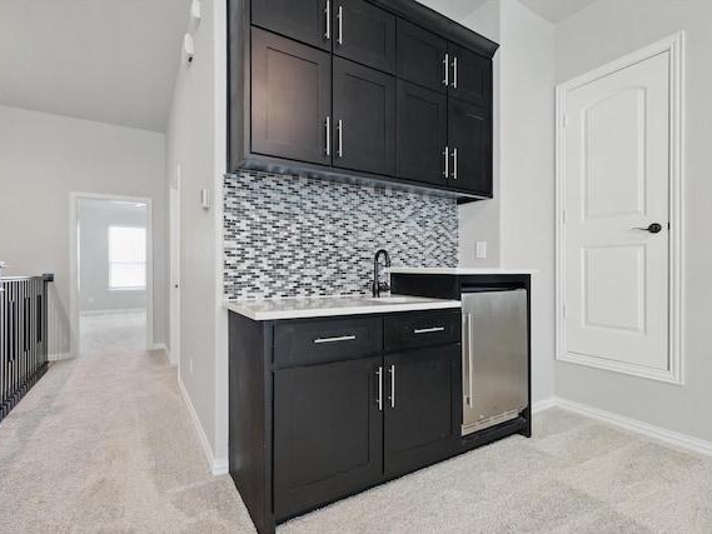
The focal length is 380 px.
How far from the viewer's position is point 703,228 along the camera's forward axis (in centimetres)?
223

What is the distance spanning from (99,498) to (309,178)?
6.31 ft

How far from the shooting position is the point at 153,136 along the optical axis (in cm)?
508

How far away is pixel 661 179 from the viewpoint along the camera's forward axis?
2.39 meters

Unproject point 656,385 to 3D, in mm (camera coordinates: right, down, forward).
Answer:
(1902, 754, 2443)

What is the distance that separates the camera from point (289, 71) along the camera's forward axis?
1849 millimetres

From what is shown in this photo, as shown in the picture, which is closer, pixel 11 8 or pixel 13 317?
pixel 11 8

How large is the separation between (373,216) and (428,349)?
1033 mm

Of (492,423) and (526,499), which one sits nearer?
(526,499)

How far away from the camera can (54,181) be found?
451 centimetres

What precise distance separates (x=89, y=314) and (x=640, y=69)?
1022cm

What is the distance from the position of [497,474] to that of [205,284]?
189 centimetres

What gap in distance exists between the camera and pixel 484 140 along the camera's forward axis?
8.82ft

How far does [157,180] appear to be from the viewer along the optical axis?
16.7 ft

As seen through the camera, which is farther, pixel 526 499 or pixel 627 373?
pixel 627 373

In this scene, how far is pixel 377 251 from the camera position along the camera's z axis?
2.51 meters

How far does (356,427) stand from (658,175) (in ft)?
7.84

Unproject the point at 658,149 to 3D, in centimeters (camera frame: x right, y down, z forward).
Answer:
(189, -74, 241)

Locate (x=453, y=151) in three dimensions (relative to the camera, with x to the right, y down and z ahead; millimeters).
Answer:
(644, -764, 2519)

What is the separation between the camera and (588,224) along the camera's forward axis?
109 inches

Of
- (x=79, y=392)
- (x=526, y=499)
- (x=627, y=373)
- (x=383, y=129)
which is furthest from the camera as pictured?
(x=79, y=392)

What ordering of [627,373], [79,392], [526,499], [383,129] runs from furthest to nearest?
[79,392] → [627,373] → [383,129] → [526,499]

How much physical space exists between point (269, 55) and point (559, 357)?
9.42ft
